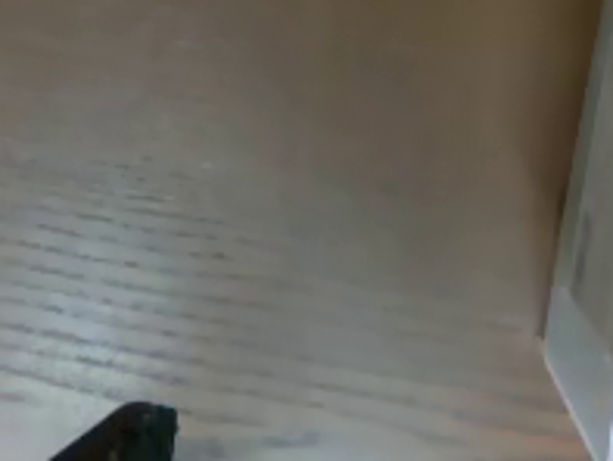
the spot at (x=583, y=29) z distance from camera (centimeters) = 30.7
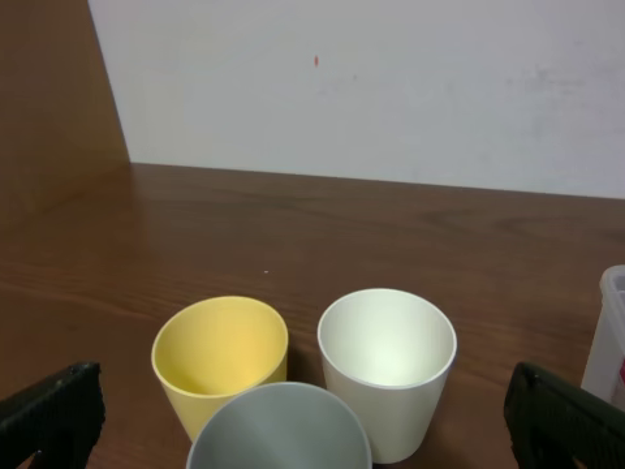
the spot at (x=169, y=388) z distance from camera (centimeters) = 21.2
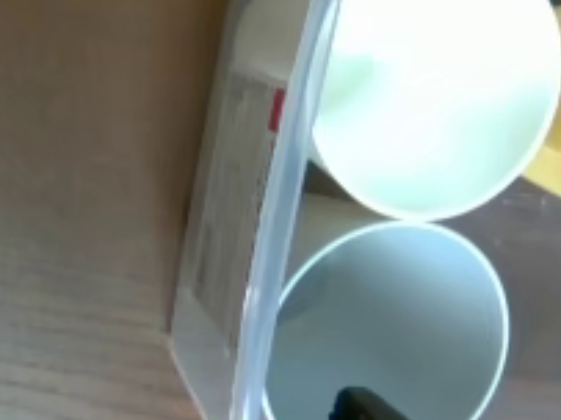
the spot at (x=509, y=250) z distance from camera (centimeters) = 39.1
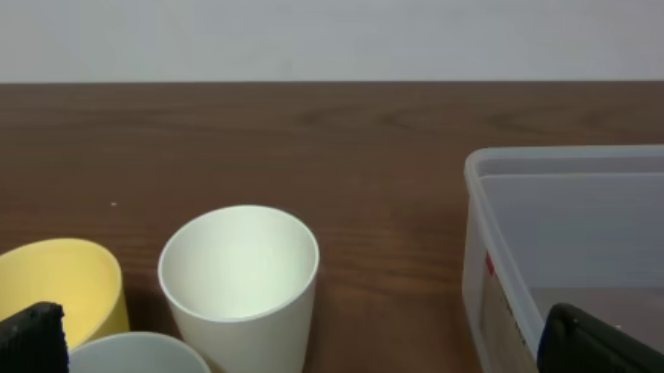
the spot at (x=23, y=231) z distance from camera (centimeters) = 37.8
